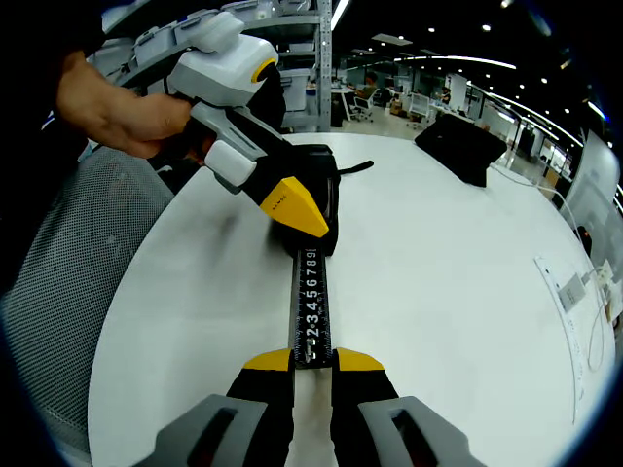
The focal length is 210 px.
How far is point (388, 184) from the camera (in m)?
0.288
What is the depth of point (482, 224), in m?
0.230
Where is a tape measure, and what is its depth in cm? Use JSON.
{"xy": [312, 331], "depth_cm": 11.8}
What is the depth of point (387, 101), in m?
4.012
